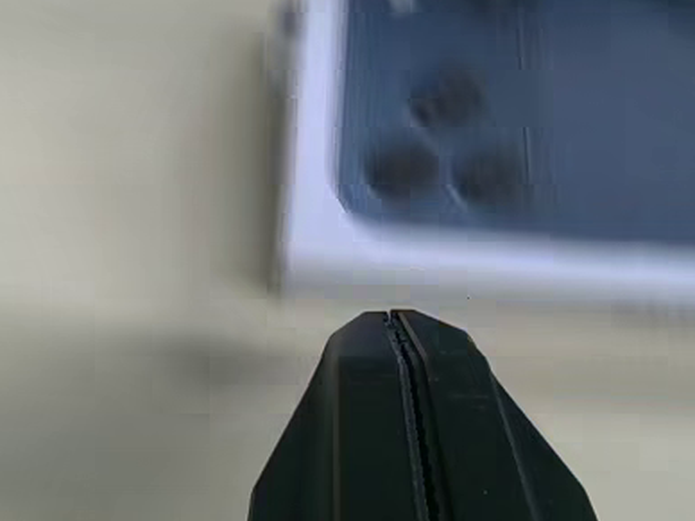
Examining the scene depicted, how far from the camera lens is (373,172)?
0.120 meters

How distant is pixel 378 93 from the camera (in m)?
0.123

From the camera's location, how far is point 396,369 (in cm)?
7.6

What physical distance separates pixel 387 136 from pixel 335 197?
14 mm

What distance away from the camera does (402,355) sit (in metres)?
0.079

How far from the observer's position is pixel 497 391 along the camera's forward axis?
7.3 centimetres

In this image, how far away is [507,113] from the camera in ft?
0.394

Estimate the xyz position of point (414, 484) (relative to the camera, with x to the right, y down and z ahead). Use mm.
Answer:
(6, 20, 63)

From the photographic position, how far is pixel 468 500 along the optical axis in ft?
0.199

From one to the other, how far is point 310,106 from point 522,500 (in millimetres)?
84

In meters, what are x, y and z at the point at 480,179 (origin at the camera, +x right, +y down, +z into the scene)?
(0.022, -0.013, 0.118)

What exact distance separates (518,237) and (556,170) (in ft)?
0.042

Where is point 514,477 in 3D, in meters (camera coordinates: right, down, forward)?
(0.015, 0.020, 0.063)

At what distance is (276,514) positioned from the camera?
6.6 cm

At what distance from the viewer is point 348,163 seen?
12.1 cm
